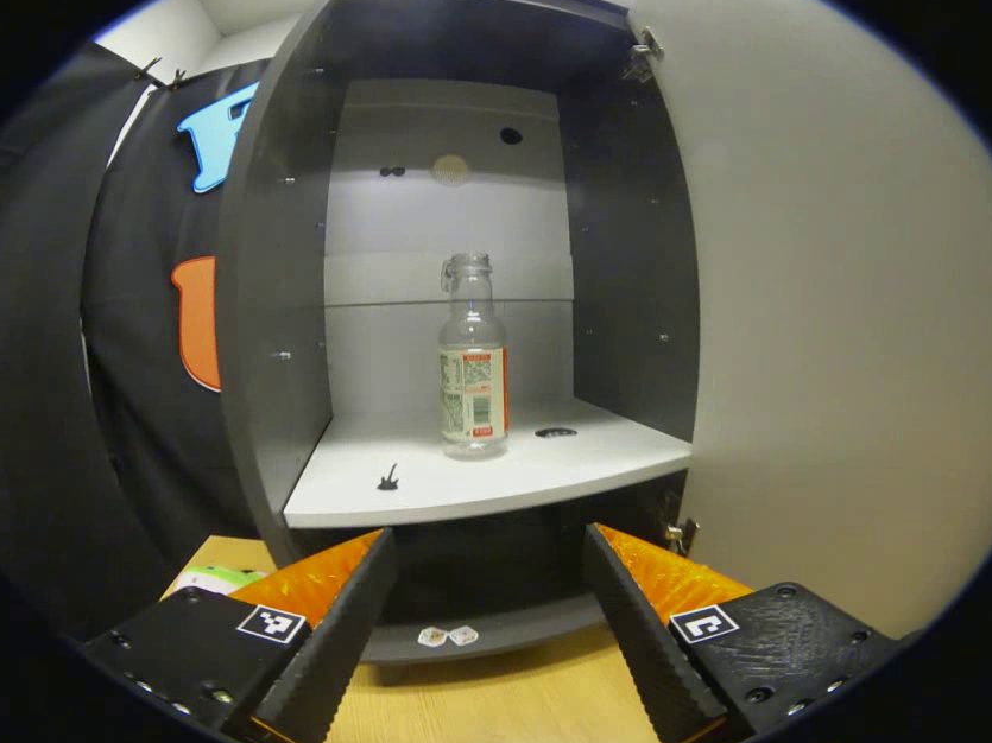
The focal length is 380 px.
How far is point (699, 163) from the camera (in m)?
0.248
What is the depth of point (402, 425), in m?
0.417
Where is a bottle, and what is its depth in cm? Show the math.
Pixel: (474, 354)
Endpoints: (440, 356), (507, 354)
Size in the image = sqrt((507 - 440)^2 + (356 - 354)^2) = 67 px
True size: about 5.4 cm
Distance = focal length * true size / size in the image = 380 * 5.4 / 67 = 30.6 cm
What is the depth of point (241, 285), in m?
0.171
